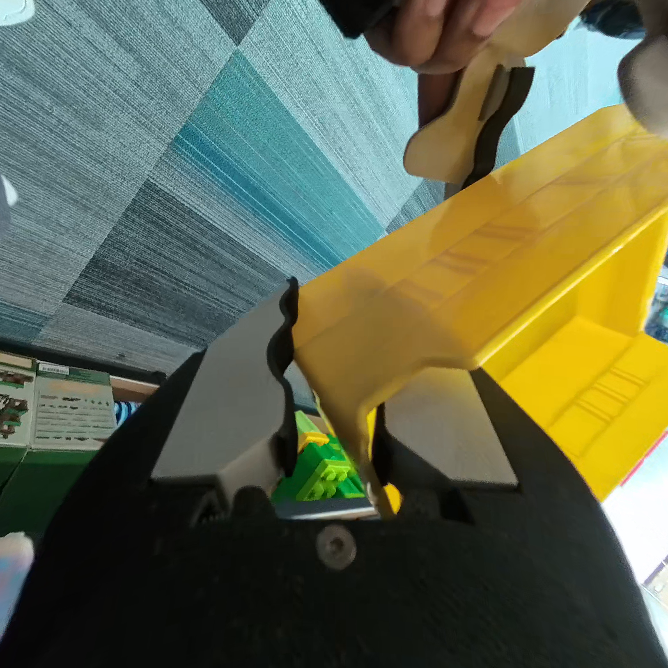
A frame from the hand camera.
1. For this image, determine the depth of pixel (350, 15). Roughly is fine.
I'd estimate 10cm.
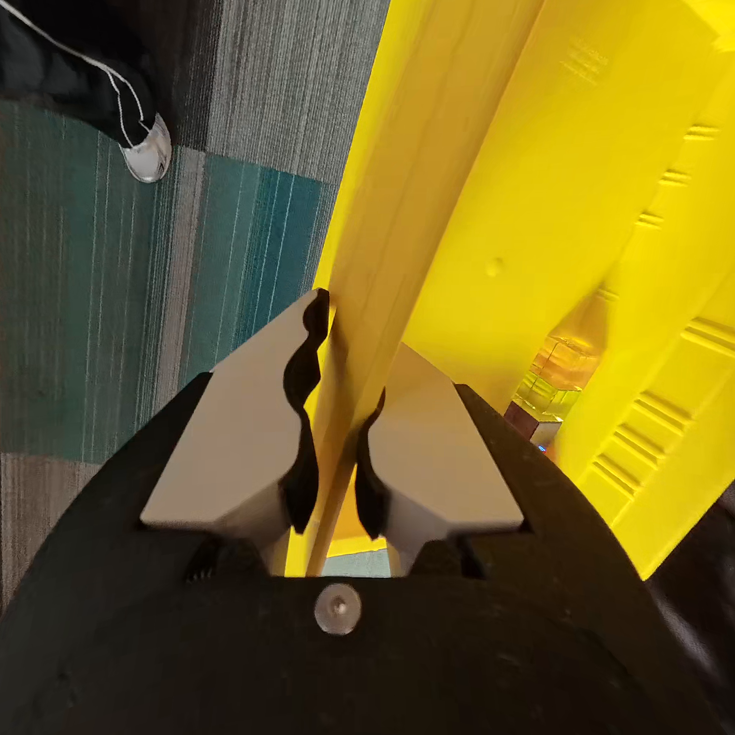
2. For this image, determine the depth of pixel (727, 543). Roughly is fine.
I'd estimate 32cm.
